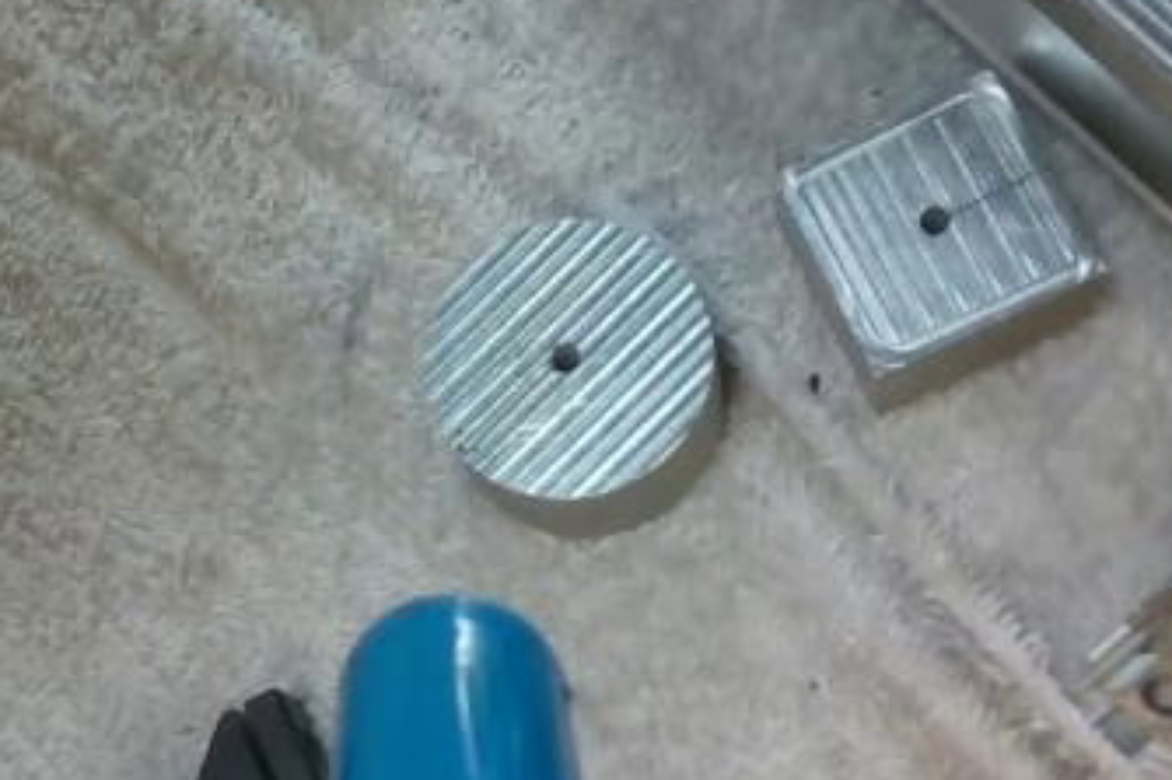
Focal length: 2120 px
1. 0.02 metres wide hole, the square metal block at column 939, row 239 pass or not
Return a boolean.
false
